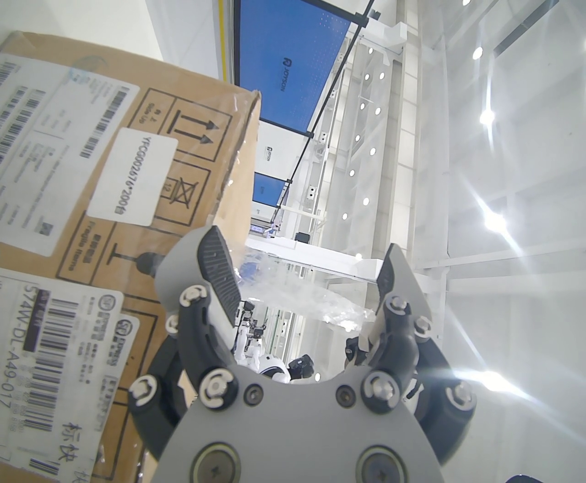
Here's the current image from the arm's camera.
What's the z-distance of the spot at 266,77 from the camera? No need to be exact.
2296 millimeters
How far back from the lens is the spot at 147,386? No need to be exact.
69 millimeters
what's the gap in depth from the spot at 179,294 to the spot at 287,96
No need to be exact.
2393 millimeters
